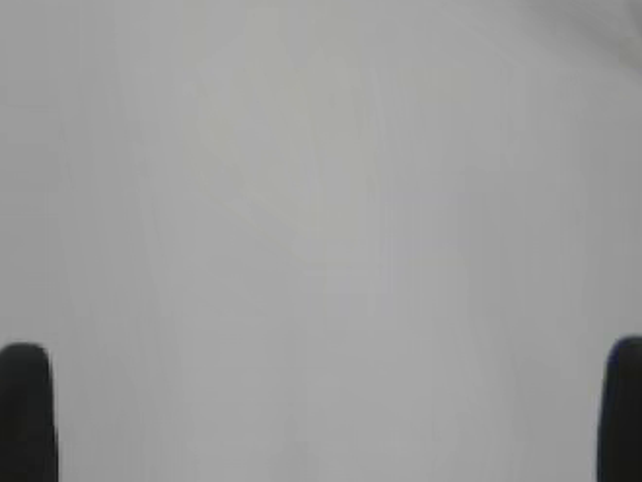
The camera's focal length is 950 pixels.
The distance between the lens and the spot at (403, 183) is 435 mm.
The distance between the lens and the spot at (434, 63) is 482 mm.
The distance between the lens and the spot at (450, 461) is 361 mm.
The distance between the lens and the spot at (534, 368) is 383 mm.
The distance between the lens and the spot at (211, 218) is 421 mm.
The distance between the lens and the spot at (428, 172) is 439 mm.
